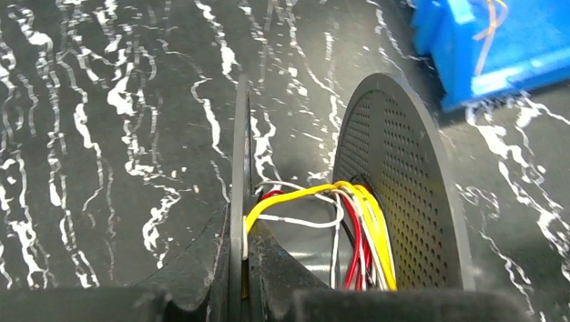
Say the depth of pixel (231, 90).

That's 389 mm.

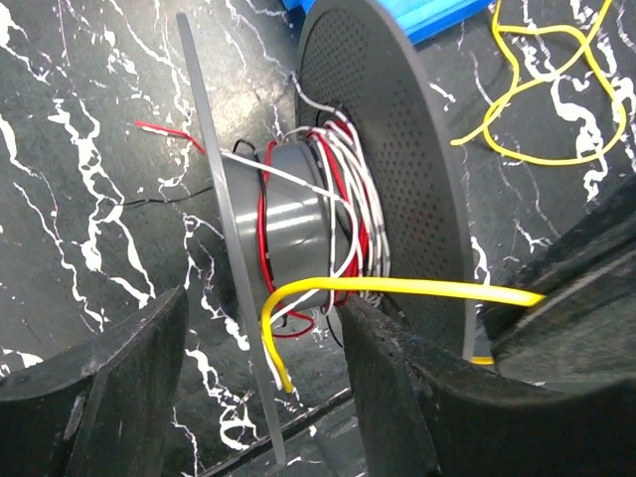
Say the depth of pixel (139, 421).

That's 90 mm.

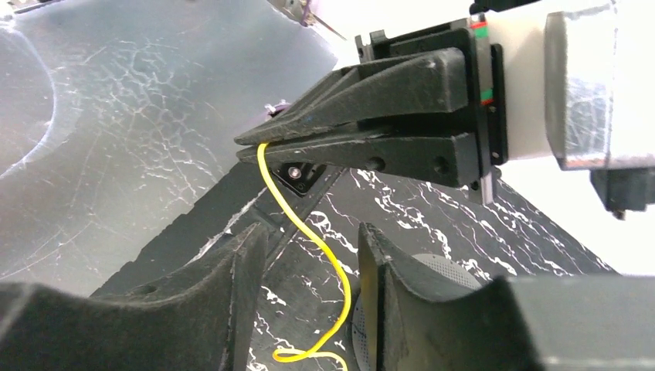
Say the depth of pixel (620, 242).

That's 725 mm.

